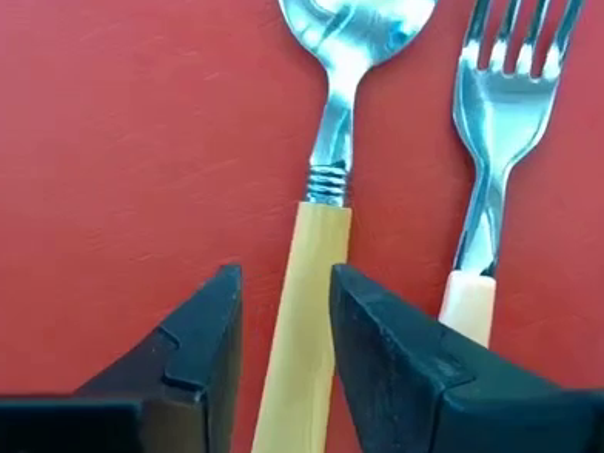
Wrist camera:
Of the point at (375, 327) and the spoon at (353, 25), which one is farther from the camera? the spoon at (353, 25)
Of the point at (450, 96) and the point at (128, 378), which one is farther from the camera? the point at (450, 96)
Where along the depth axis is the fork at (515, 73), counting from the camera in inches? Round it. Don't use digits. five inches
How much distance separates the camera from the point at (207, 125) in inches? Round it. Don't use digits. five inches
